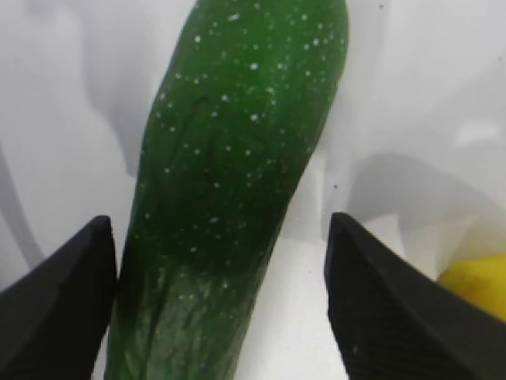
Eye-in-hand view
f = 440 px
How far should you strafe to line up with the cucumber seen at <239, 160>, in centimeters?
=> Right: 0.5 centimeters
From the end effector's own viewpoint, up or down to point at the cucumber seen at <239, 160>?
=> Up
